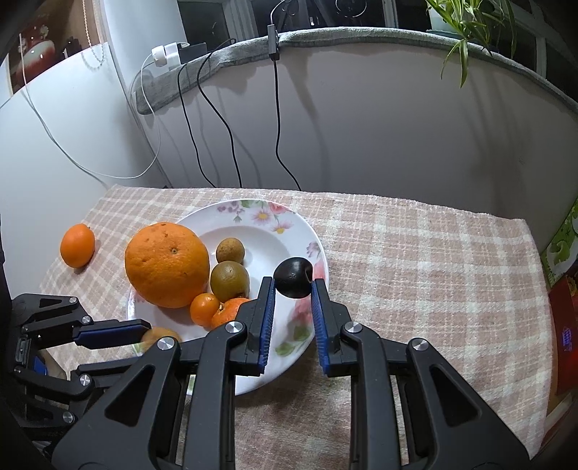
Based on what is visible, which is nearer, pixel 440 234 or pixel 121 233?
pixel 440 234

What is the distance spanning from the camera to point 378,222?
0.695 ft

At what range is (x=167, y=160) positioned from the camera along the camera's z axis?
0.560m

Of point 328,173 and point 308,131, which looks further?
point 328,173

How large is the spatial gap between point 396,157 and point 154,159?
647 mm

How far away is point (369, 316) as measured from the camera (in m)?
0.151

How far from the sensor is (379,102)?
0.987 ft

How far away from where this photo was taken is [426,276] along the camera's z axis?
0.162 meters

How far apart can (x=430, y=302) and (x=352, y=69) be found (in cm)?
33.3

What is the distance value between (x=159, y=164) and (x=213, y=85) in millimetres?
350

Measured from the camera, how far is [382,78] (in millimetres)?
268

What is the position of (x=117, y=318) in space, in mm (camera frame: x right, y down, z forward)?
(-195, 101, 179)

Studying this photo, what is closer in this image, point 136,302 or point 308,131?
point 136,302

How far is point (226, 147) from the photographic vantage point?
474mm

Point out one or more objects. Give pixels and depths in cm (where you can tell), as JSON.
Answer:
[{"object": "small orange", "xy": [76, 245]}, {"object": "cloth", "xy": [415, 260], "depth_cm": 17.4}, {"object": "dark fruit", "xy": [292, 276], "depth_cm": 11.7}]

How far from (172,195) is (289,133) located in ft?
0.797

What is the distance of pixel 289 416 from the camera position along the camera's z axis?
0.109m

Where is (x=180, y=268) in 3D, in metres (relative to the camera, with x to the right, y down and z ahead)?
(-0.081, 0.029, 0.147)
